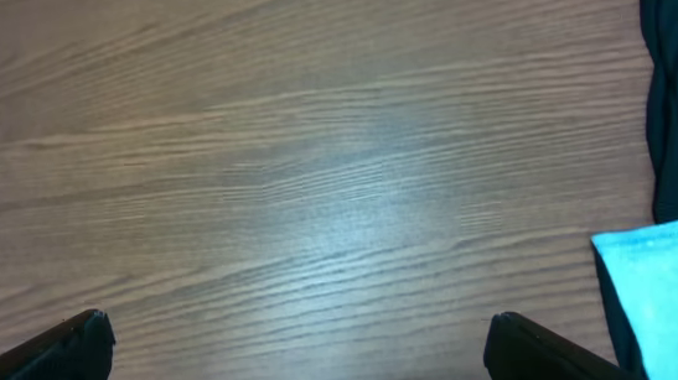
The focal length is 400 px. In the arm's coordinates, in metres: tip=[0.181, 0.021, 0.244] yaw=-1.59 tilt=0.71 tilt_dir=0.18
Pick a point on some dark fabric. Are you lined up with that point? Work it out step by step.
Dark fabric: at (667, 15)
Spot straight below the gripper: (351, 304)
Error right in the image: about 0.279 m
Error up in the image: about 0.242 m
Image right, in the arm's axes = (cos(yaw), sin(yaw)) = (cos(-1.59), sin(-1.59)) = (-0.019, -1.000)
Image up, in the arm's axes = (-sin(yaw), cos(yaw)) = (1.000, -0.019)
Move = error right * image right + error up * image up = 0.279 * (-0.019, -1.000) + 0.242 * (1.000, -0.019) = (0.237, -0.284) m
Goal = tip + move = (0.181, 0.021) + (0.237, -0.284) = (0.418, -0.263) m
Length of the move = sqrt(0.237^2 + (-0.284)^2) = 0.370 m
Lined up (within 0.02 m)? 0.370 >= 0.02, so no
